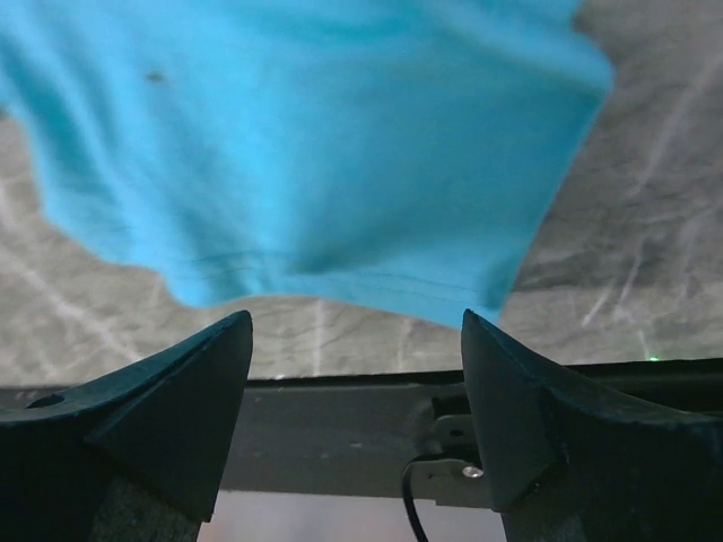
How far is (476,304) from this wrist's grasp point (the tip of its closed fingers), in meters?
0.046

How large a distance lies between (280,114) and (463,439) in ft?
0.558

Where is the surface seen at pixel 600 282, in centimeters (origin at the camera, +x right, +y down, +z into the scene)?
(7.8, 0.5, 14.9)

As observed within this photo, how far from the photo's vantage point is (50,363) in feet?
0.809

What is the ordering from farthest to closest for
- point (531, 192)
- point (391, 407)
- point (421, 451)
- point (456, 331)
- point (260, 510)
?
point (260, 510) > point (421, 451) > point (391, 407) > point (456, 331) > point (531, 192)

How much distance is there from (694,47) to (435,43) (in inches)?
2.33

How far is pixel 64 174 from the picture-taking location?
155 mm

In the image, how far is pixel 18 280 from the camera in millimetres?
200

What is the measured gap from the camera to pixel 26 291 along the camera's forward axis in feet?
0.674

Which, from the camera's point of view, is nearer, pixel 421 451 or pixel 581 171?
pixel 581 171

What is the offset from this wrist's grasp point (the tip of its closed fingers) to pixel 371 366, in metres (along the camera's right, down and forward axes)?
(0.006, 0.025, 0.051)

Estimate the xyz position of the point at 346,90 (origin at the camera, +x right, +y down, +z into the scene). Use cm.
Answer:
(-0.7, -4.8, 11.9)

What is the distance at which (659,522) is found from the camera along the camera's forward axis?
0.172 feet

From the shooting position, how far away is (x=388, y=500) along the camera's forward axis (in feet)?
0.945

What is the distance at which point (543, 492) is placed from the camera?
79mm

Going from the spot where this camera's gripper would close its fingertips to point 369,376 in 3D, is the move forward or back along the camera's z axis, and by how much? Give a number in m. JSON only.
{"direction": "forward", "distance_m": 0.056}

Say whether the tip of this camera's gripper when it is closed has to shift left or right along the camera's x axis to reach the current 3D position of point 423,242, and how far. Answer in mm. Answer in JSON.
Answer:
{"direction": "right", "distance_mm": 23}

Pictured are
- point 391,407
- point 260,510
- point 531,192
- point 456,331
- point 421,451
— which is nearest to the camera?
point 531,192

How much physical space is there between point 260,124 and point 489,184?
0.070 m

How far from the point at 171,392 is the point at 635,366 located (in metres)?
0.168

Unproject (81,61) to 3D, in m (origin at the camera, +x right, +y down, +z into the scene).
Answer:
(-0.083, -0.060, 0.126)

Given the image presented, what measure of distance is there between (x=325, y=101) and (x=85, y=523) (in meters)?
0.106

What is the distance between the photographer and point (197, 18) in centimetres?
11.3

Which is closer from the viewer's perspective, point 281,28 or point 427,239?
point 281,28

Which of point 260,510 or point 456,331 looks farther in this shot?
point 260,510

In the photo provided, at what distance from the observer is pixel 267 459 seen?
27.4cm

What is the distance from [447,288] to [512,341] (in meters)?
0.048
